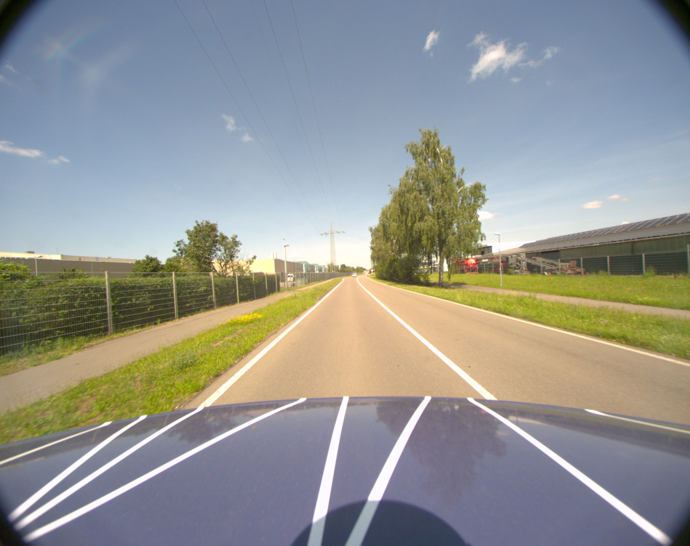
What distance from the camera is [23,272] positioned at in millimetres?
7023

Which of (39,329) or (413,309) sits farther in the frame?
(413,309)

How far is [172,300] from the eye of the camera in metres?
10.4

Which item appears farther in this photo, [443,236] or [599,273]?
[599,273]

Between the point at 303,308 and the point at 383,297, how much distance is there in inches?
260

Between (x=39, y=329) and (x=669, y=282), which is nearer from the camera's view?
(x=39, y=329)

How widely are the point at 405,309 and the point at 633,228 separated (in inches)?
1688

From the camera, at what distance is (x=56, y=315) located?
6553 millimetres

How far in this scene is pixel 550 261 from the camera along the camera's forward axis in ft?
102

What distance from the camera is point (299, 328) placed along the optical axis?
7.80 meters

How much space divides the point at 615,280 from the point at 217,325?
27.6 metres

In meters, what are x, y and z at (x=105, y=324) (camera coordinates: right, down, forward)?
(-7.68, 1.57, 7.73)

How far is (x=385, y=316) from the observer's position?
9275mm

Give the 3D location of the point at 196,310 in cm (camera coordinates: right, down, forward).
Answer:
(-732, 168, 1182)

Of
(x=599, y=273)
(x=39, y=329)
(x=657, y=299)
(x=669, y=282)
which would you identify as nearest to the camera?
(x=39, y=329)

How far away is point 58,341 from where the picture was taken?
664 cm

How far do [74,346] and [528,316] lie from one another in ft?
42.6

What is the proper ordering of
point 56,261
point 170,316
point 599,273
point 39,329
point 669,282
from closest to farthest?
point 39,329 < point 170,316 < point 669,282 < point 599,273 < point 56,261

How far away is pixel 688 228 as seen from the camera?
21.5 meters

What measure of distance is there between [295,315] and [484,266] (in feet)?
148

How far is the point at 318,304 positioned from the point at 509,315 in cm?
883

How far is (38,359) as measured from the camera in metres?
5.76

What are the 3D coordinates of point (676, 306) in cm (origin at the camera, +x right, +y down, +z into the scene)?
(1489, 139, 1093)
